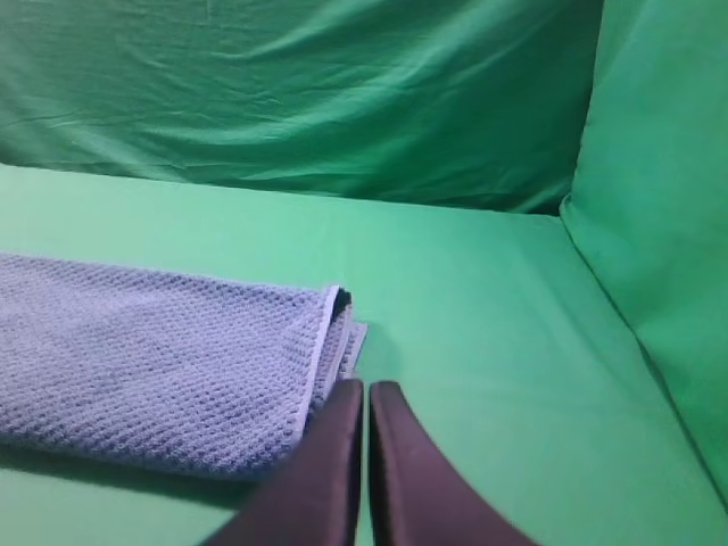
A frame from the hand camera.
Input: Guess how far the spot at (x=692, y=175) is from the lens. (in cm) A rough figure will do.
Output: 45
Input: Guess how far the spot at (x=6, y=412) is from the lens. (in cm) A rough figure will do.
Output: 40
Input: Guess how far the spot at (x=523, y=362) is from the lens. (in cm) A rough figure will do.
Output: 51
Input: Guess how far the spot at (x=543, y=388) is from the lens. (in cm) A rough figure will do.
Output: 48
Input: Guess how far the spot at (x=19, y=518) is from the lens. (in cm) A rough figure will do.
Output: 36
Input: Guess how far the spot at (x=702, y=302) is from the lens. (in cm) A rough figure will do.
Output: 43
